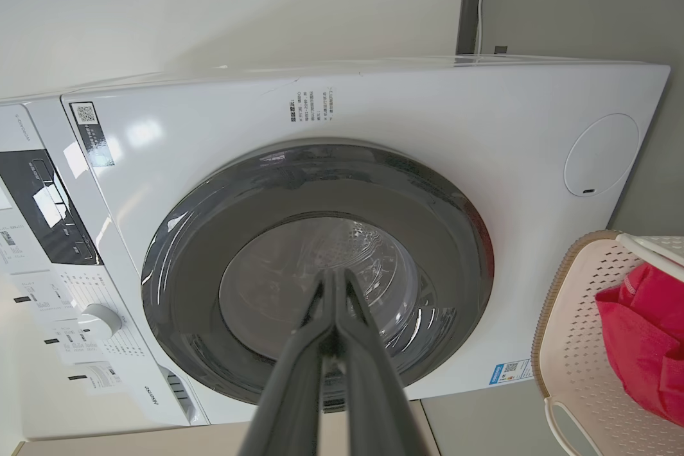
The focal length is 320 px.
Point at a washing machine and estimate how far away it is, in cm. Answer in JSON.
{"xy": [419, 171], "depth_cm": 37.6}
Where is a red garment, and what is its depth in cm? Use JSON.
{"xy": [673, 331], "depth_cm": 36.3}
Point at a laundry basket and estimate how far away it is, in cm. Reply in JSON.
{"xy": [578, 383], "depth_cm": 49.0}
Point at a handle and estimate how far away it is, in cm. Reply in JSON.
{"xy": [670, 262], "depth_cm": 29.0}
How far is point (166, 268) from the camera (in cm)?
40.7
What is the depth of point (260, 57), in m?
0.811
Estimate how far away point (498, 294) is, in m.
0.541
